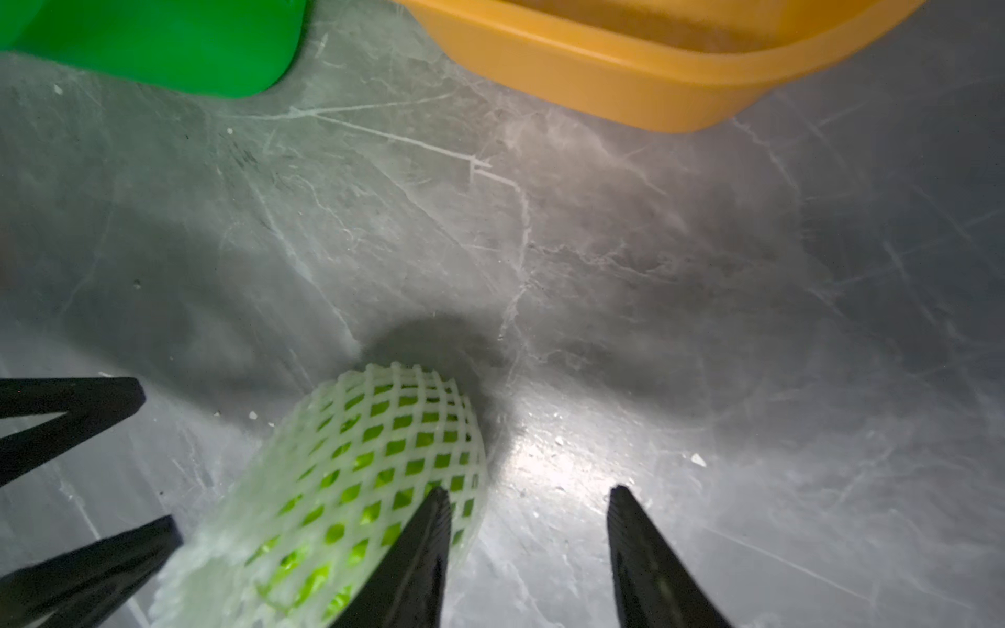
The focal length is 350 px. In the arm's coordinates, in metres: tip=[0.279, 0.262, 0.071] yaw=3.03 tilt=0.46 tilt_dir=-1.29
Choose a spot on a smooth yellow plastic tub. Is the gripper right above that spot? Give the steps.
Smooth yellow plastic tub: pixel (650, 64)
Spot straight below the gripper: (545, 424)
Error right in the picture ≈ 0.030 m
Error up in the picture ≈ 0.102 m
Picture right, in the arm's axes = (cos(yaw), sin(yaw)) = (cos(3.03), sin(3.03)) = (-0.994, 0.111)
Picture up, in the arm's axes = (-sin(yaw), cos(yaw)) = (-0.111, -0.994)
Move = error right × picture right + error up × picture up = 0.030 × (-0.994, 0.111) + 0.102 × (-0.111, -0.994) = (-0.041, -0.098) m
Goal = tip + move = (0.279, 0.262) + (-0.041, -0.098) = (0.238, 0.164) m
Distance to move = √((-0.041)² + (-0.098)²) = 0.106 m
Lined up (within 0.02 m)? 0.106 ≥ 0.02, so no
